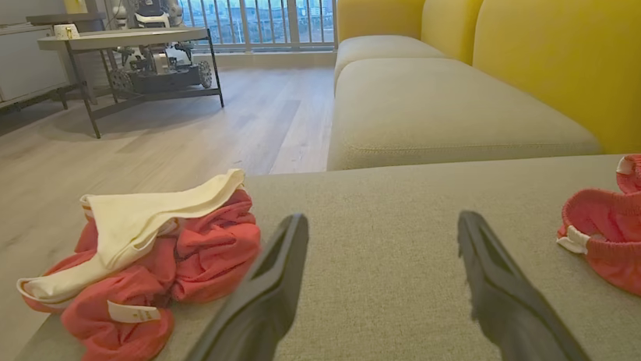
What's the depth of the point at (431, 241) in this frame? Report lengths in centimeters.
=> 35.1 cm
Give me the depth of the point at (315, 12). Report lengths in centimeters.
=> 392.9 cm
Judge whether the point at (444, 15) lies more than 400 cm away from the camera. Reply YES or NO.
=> NO
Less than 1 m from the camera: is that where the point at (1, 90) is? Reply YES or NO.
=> NO
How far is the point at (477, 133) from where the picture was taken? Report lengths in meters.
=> 0.729 m
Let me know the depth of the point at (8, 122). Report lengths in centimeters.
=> 247.9 cm
